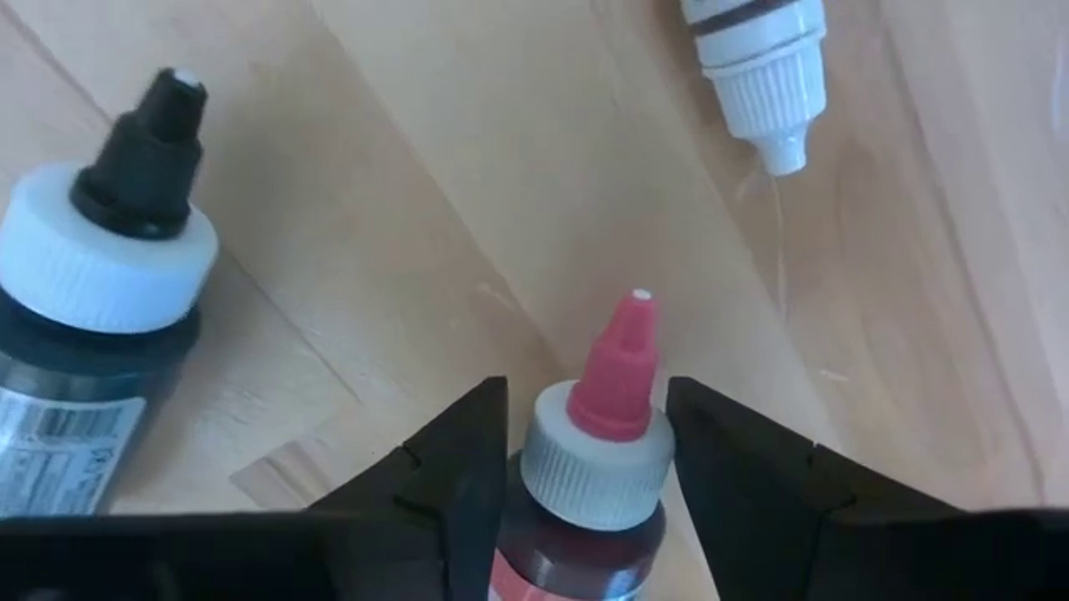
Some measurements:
From the lens, the pink-tipped bottle @ 580,536 is about 9.2 cm away.
Physically, the pink nozzle is about 2.4 cm in length.
As the crow flies, the pink-tipped bottle @ 580,536 to the pink nozzle @ 610,411 is 2.3 cm.
The width across the pink nozzle works out to 1.1 cm.
